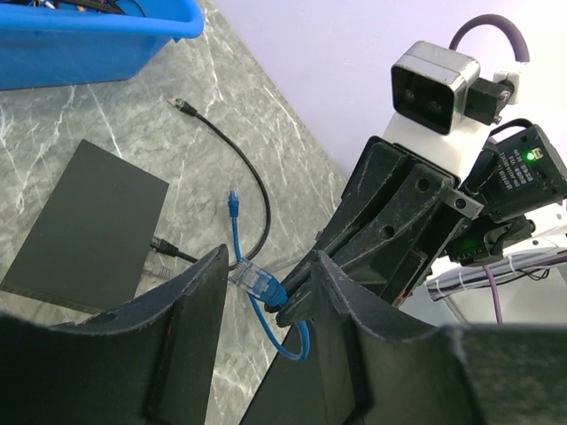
The point at 205,91 lies at roughly 0.558 metres from the camera.
Of the point at 50,382 and the point at 267,203, the lower depth value goes to the point at 50,382.
Comparing how far the point at 78,297 and the point at 193,243 are from the camera, the farther is the point at 193,243.
The estimated depth of the point at 174,64 from the camera is 0.534 metres.
The real-world distance between the point at 50,382 and the point at 78,297 is approximately 0.291 metres.
Relative to the camera, the point at 485,210 sits at a depth of 0.257 metres.
